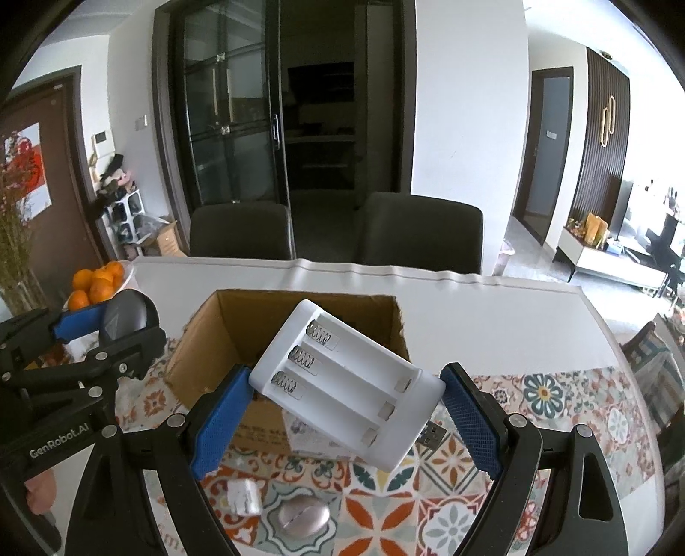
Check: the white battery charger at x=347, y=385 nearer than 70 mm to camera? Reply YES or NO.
NO
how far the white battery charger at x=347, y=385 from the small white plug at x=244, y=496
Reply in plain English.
Taking depth into account, the white battery charger at x=347, y=385 and the small white plug at x=244, y=496 are 236 mm apart.
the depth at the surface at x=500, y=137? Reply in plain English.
From the lens, the surface at x=500, y=137 is about 1018 mm away.
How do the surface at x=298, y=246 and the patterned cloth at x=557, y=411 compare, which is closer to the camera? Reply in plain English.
Between the surface at x=298, y=246 and the patterned cloth at x=557, y=411, the one closer to the camera is the patterned cloth at x=557, y=411.
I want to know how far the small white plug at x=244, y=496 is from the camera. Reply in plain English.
In camera coordinates, the small white plug at x=244, y=496 has a depth of 210 mm.
